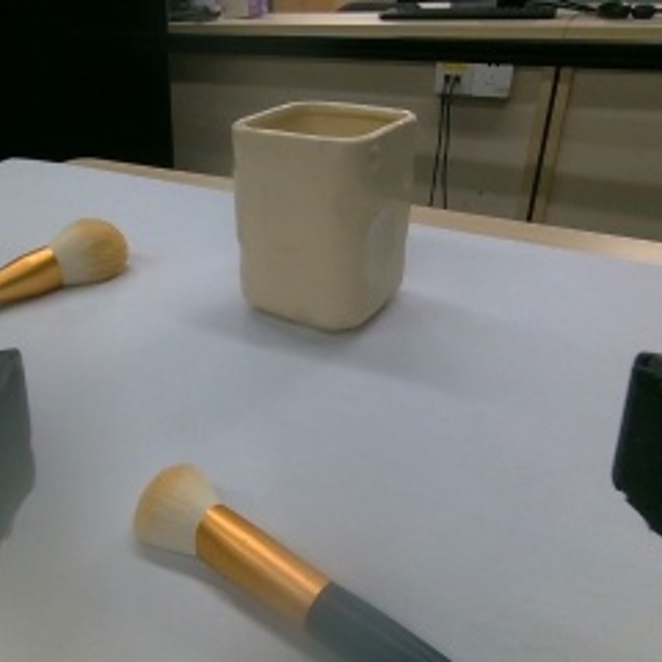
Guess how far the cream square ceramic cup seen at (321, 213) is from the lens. roughly 29.7 centimetres
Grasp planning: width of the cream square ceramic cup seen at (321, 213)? roughly 9.7 centimetres
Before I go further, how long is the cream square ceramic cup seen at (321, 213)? roughly 13.6 centimetres
